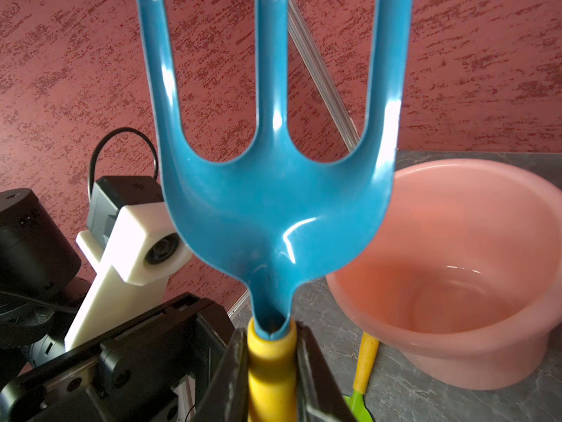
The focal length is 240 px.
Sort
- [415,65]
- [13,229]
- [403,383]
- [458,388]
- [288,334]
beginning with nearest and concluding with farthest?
[288,334] < [13,229] < [458,388] < [403,383] < [415,65]

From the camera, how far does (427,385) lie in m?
0.318

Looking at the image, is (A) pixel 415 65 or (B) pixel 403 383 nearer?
(B) pixel 403 383

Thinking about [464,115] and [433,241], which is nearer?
[433,241]

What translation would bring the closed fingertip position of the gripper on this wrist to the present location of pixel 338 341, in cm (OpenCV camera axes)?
(10.2, 16.1, 32.1)

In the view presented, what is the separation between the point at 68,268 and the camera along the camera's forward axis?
0.154 meters

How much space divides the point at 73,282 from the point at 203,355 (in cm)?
10.9

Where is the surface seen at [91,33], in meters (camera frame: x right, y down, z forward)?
(-0.362, -0.315, 0.427)

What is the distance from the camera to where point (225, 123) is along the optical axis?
0.587 metres

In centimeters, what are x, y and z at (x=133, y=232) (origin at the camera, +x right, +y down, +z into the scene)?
(-6.3, 0.8, 9.8)

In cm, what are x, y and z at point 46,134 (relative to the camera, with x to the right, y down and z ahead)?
(-44.9, -13.6, 42.8)

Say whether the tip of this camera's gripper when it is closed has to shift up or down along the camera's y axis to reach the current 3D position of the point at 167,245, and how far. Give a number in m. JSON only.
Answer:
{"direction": "up", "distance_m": 0.033}

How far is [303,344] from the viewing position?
0.274ft

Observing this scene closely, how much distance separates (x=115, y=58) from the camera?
45.3 centimetres

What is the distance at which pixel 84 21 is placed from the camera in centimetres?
41.8

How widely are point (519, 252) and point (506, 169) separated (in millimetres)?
85

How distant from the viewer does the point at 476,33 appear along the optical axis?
1.290ft

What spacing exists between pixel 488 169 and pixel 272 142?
0.954ft

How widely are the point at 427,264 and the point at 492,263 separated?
0.251 feet

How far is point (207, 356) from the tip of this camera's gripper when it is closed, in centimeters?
7.5

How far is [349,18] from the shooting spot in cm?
51.6

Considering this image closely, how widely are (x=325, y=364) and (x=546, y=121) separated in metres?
0.584

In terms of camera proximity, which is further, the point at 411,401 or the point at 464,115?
the point at 464,115

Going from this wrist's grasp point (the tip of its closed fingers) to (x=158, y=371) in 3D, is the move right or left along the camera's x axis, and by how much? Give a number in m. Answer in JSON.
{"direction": "left", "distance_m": 0.067}

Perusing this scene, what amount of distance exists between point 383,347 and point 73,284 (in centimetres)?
39.7

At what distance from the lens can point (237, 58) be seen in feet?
1.866

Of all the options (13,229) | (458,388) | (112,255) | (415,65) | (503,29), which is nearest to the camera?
(112,255)
